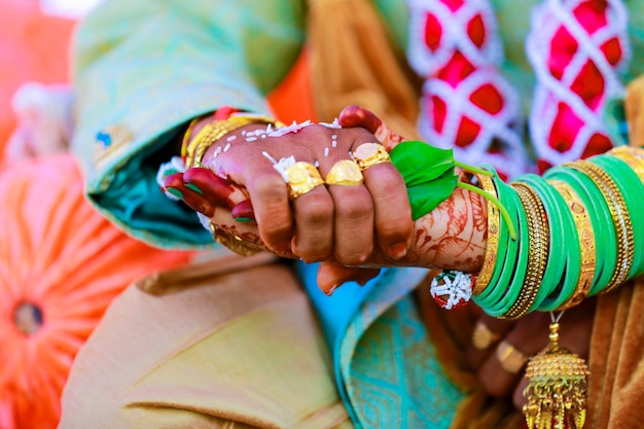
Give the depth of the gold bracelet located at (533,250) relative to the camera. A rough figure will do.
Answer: 54 cm
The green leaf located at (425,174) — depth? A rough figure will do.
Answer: 53 cm
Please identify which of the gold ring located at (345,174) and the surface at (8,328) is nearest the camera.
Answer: The gold ring located at (345,174)
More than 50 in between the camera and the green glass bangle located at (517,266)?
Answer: No
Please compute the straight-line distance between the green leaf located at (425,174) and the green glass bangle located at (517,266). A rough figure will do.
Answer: 7 cm
